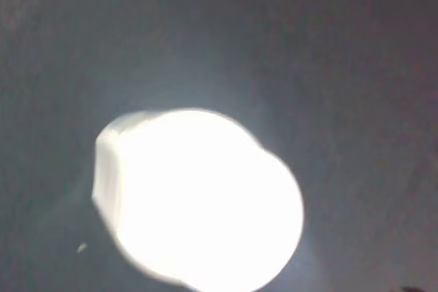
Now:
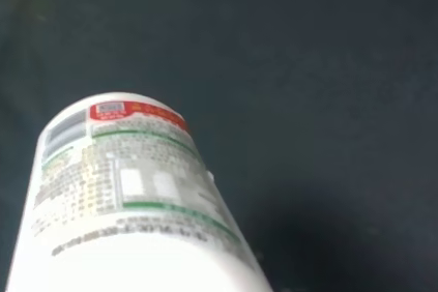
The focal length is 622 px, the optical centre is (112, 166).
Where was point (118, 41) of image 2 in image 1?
out of view
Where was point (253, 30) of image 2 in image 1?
[133, 19]
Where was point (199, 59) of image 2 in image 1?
[74, 33]
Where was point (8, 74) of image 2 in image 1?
out of view
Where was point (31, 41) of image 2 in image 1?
out of view
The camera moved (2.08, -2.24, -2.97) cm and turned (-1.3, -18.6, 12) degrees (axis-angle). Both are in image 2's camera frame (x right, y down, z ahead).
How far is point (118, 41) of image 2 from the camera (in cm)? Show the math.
Match in image 1: out of view, so can't triangulate
Depth by eye ~ 33.8 cm
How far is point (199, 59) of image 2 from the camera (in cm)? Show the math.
Match in image 1: (74, 33)
Lens distortion: small
Corrected for the turn = (74, 33) rotated by (1.3, 18.6, -12) degrees = (249, 4)
Shift in y = 4 - 59 = -55 px
Pixels from centre = 4 - 166 = -162 px
Depth = (focal length * move down - pixels from centre * move ahead) / shift = (622 * (-2.24) - (-162) * (-2.97)) / (-55) = (-1393.28 - 481.14) / (-55) = -1874.42 / (-55) = 34.1 cm
